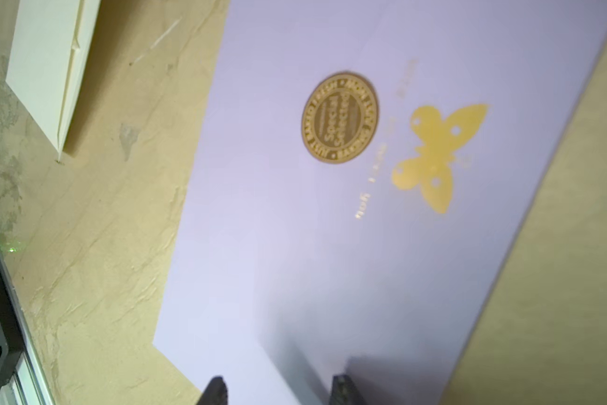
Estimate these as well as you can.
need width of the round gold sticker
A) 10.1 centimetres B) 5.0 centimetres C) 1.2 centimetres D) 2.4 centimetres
D) 2.4 centimetres
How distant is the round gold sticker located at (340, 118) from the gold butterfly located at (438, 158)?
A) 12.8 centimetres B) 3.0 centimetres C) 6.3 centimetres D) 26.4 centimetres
B) 3.0 centimetres
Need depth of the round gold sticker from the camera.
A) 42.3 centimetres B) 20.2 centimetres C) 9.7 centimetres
C) 9.7 centimetres
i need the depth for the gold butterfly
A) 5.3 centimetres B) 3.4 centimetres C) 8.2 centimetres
C) 8.2 centimetres
